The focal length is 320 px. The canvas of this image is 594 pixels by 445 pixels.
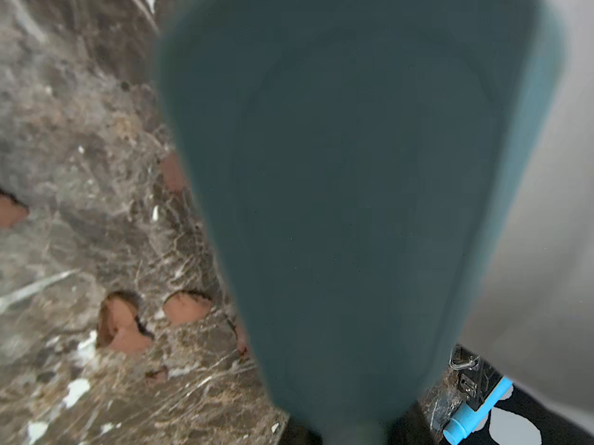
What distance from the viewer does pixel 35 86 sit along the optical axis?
125 mm

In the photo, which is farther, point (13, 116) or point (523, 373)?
point (523, 373)

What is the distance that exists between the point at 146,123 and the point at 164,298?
0.260ft

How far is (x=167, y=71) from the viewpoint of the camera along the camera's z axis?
0.141 metres

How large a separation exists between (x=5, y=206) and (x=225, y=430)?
17.2 cm

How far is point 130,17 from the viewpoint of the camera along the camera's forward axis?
0.426 feet

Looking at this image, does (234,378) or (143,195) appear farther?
(234,378)

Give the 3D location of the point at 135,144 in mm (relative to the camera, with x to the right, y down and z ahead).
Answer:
(-65, -30, 145)

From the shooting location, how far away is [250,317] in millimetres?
89

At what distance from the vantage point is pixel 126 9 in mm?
129

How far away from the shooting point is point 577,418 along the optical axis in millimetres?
182

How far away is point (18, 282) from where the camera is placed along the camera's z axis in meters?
0.142

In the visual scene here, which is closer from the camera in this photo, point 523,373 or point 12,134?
point 12,134

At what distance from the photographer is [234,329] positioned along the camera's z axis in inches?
7.96

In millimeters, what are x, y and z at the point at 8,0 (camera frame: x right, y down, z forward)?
(-88, -66, 116)

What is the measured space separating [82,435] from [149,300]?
0.223ft

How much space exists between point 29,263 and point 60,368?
1.90 inches

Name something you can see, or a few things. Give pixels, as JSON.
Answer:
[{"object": "teal scrubber", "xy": [355, 167]}]
